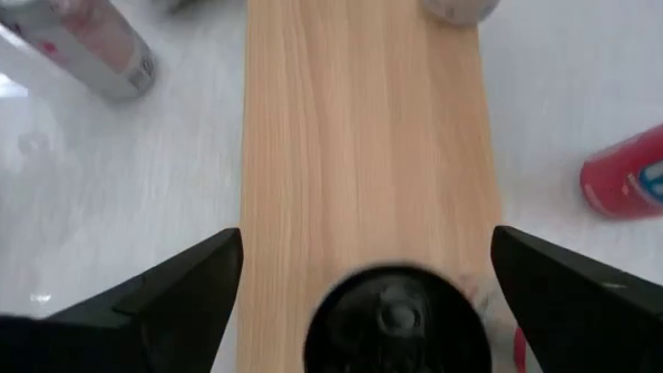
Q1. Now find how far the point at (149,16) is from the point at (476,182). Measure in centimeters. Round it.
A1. Around 35cm, point to point.

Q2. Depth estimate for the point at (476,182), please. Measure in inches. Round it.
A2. That's 11in.

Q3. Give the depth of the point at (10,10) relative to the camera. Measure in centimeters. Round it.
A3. 23cm, roughly.

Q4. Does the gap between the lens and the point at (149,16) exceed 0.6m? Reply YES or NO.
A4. NO

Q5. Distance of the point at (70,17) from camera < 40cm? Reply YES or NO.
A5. YES

